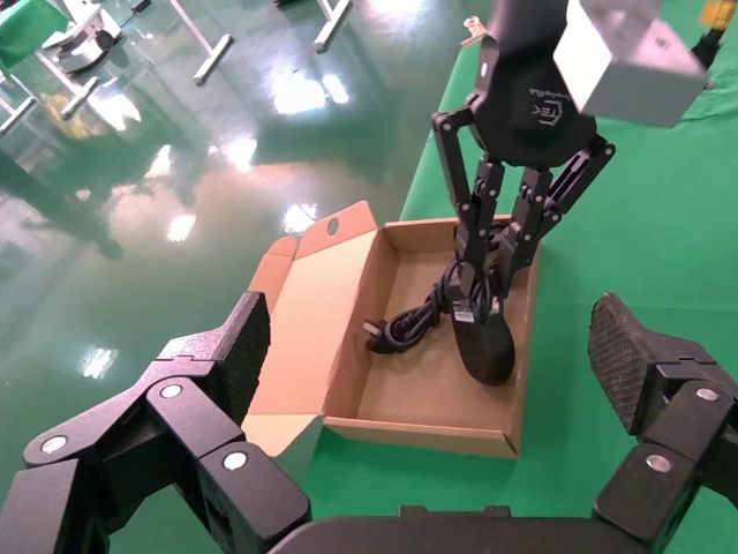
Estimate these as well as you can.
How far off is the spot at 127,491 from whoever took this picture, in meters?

0.104 meters

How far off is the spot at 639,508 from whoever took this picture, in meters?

0.074 meters

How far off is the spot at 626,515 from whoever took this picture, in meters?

0.073 meters

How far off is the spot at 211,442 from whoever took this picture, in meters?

0.093 meters

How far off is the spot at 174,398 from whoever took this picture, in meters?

0.106 meters

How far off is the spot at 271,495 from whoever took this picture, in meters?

0.081 meters

